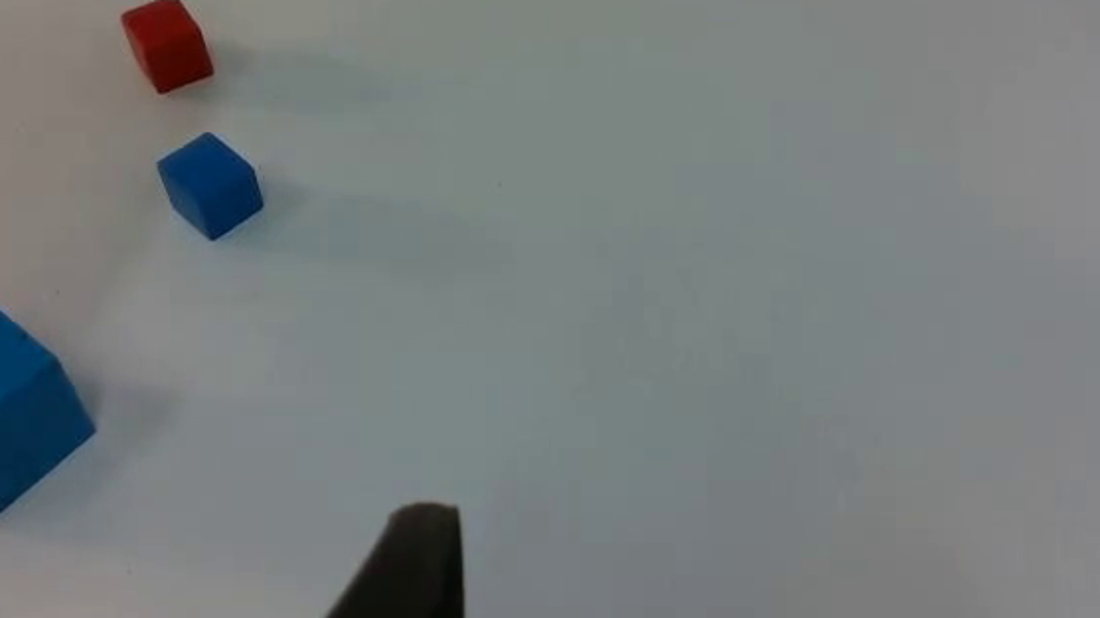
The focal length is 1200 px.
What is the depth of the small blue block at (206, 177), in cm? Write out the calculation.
Real size ≈ 3.9 cm
Edges: (184, 144), (236, 223)
Size in the image = √((236 − 184)² + (223 − 144)²) = 95 px
Distance from the camera = focal length × real size ÷ size in the image = 1200 × 3.9 ÷ 95 = 49.3 cm
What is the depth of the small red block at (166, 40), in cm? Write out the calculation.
Real size ≈ 3.9 cm
Edges: (152, 3), (183, 84)
Size in the image = √((183 − 152)² + (84 − 3)²) = 87 px
Distance from the camera = focal length × real size ÷ size in the image = 1200 × 3.9 ÷ 87 = 53.8 cm
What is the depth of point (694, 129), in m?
0.558
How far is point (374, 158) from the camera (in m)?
0.545
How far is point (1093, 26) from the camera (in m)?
0.605
